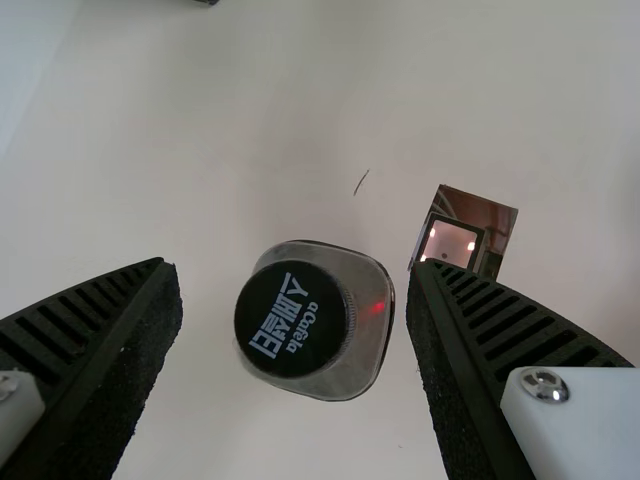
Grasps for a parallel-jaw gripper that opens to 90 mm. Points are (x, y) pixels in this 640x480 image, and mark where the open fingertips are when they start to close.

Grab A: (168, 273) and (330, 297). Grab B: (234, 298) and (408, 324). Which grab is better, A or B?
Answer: B

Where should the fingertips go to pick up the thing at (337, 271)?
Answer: [[298, 224], [348, 430]]

